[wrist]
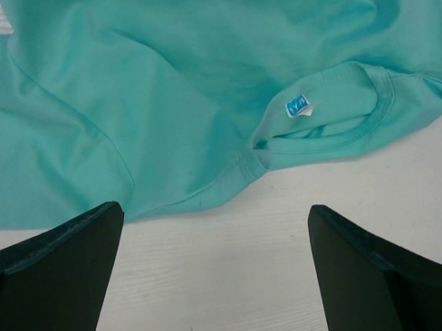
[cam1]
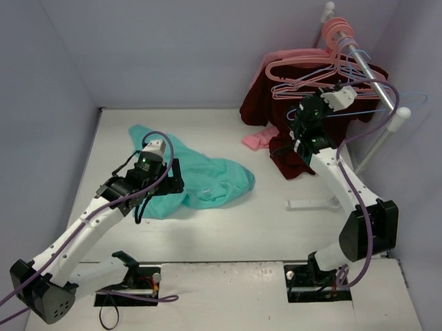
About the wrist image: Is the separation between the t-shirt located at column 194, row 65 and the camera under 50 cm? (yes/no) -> yes
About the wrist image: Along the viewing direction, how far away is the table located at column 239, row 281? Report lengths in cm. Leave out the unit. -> 34
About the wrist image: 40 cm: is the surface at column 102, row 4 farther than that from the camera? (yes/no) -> no
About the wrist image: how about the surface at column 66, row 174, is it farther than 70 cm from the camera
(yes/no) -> no
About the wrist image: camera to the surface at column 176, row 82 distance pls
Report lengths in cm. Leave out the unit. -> 29
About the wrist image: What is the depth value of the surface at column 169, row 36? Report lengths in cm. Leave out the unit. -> 29
